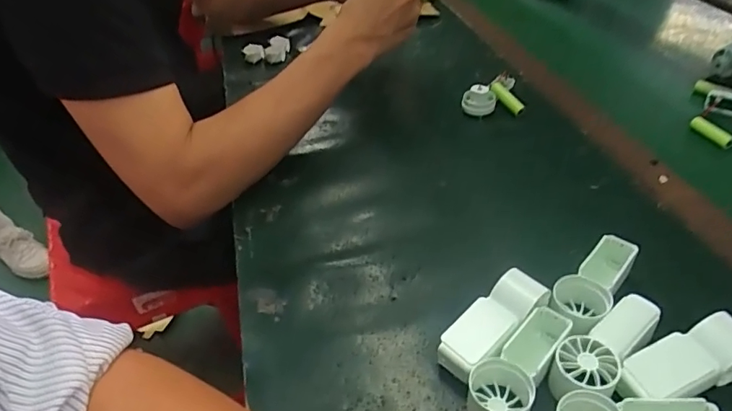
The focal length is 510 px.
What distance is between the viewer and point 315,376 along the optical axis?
367 millimetres

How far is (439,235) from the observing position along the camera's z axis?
463 mm

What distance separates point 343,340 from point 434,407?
0.086m

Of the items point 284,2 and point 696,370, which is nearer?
point 696,370

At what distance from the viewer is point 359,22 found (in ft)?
1.784

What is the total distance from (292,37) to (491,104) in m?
0.357

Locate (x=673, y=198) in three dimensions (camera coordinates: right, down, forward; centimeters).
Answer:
(29.9, -0.7, 49.4)

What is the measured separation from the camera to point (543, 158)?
53.9cm

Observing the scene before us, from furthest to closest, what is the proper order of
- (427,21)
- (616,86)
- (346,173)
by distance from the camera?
(427,21), (616,86), (346,173)

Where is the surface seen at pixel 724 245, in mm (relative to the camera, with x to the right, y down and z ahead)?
(316, 35, 447)

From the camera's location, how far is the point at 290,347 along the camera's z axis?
15.39 inches

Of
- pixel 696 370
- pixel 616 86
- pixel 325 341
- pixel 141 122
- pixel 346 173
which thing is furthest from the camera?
pixel 616 86

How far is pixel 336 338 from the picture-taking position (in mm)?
396

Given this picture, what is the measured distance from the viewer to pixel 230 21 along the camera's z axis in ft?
2.857

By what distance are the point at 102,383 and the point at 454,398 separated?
0.222 meters

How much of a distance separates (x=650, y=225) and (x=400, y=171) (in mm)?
247

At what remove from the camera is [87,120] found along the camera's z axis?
17.74 inches

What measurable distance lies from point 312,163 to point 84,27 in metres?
0.259

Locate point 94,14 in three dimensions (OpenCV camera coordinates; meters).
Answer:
(-0.217, -0.152, 0.405)

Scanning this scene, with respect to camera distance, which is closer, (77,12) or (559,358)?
(559,358)

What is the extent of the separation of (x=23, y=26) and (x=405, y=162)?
1.238 feet

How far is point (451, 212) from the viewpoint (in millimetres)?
484

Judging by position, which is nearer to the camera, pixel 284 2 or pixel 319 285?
pixel 319 285
